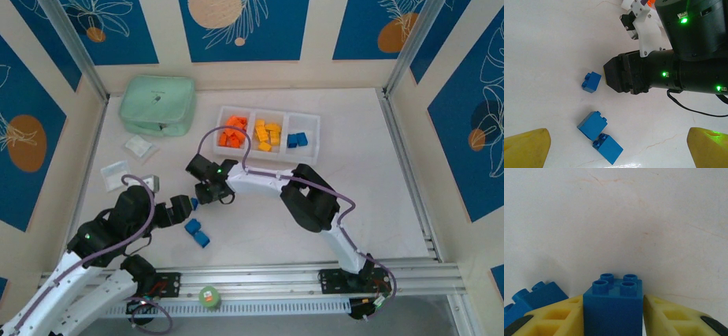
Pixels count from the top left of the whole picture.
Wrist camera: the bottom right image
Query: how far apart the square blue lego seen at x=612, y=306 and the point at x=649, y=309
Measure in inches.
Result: 0.9 in
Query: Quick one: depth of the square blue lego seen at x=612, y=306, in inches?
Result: 2.8 in
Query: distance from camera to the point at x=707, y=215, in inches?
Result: 3.4 in
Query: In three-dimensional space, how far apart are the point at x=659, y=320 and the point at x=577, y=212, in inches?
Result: 3.4 in
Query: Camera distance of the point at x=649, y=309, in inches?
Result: 3.1 in
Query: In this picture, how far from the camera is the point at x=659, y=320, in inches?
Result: 2.5 in
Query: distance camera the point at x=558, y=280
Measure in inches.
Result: 4.4 in
